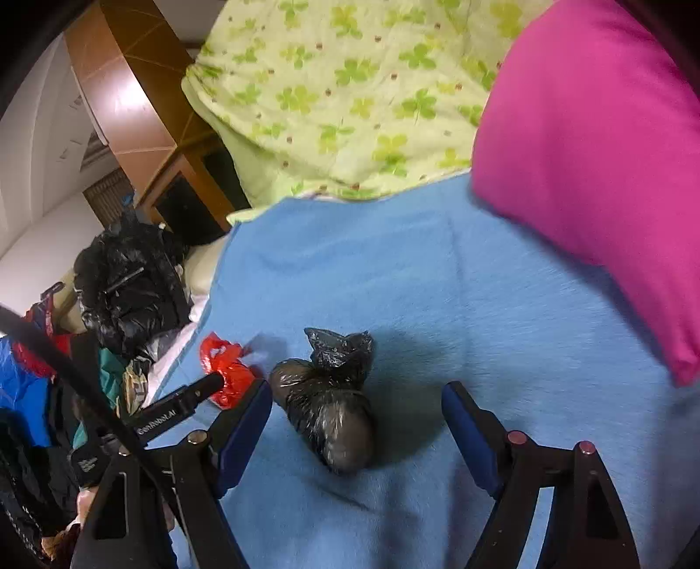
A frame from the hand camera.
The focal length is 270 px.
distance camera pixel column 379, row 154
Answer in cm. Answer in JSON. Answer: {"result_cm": 57.8}
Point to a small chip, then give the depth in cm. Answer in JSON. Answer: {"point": null, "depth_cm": null}
